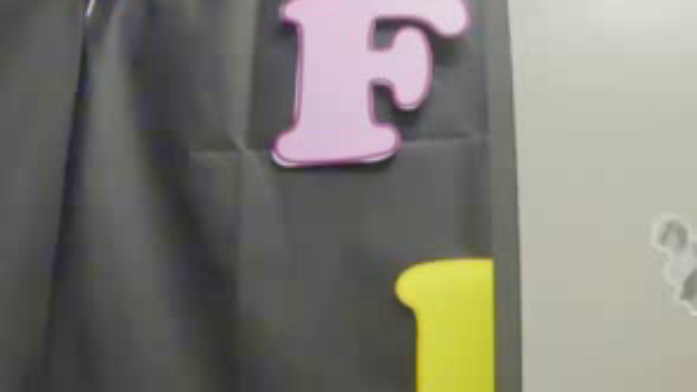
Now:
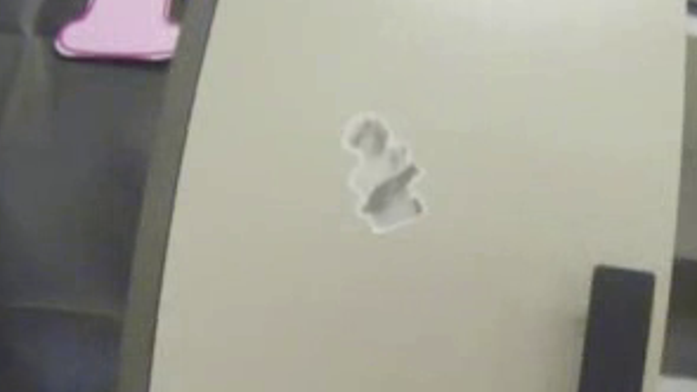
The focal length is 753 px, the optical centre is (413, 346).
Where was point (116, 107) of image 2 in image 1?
[346, 211]
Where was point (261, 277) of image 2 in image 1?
[607, 364]
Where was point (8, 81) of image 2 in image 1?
[236, 196]
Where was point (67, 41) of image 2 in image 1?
[283, 152]
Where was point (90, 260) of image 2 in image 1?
[354, 354]
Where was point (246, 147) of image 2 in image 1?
[573, 255]
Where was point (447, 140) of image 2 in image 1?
out of view
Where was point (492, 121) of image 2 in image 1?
out of view
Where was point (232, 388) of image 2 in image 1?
out of view
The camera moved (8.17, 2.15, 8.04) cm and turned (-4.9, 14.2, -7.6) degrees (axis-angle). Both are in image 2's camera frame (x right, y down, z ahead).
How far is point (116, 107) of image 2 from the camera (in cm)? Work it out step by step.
Same point in image 1: (346, 211)
Lens distortion: too large to triangulate
Estimated depth ~ 88.3 cm
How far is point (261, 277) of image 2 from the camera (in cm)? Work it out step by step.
Same point in image 1: (607, 364)
Lens distortion: too large to triangulate
Estimated depth ~ 37.6 cm
